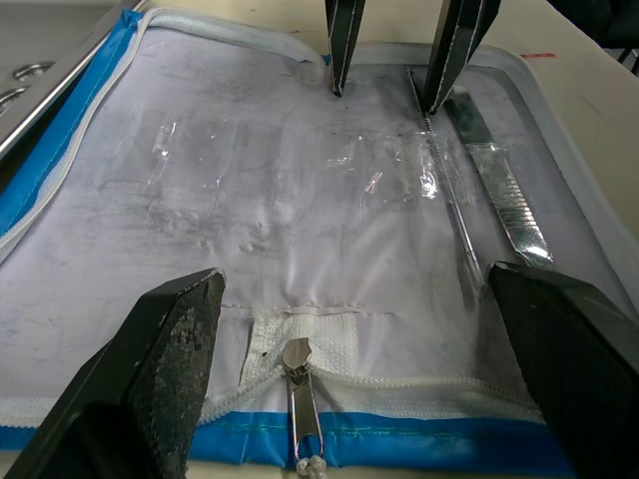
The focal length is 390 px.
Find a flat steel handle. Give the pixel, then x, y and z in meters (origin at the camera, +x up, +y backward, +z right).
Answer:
(498, 185), at (0.017, -0.125, 0.057)

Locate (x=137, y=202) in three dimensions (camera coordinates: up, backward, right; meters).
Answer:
(0.011, -0.124, -0.058)

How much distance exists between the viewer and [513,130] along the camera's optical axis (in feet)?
0.47

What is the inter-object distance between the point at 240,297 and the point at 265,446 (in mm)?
36

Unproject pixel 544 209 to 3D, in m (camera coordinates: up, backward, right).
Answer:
(0.009, -0.119, 0.068)

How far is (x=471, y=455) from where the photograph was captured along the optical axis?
7.7 cm

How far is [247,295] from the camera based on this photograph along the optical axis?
0.338 feet

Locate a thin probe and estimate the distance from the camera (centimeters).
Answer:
(463, 232), 11.3 centimeters

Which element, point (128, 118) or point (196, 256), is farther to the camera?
point (128, 118)

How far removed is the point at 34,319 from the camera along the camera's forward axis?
9.8 cm

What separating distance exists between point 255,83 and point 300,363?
0.12 meters

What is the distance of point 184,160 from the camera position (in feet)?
0.45

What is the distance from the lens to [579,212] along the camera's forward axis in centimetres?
11.8

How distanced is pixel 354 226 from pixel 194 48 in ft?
0.43

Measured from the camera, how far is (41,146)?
0.13m

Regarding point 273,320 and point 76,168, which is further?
point 76,168

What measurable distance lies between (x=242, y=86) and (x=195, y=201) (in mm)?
68

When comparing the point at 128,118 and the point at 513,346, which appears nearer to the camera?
the point at 513,346

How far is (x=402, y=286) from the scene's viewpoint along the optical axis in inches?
4.03
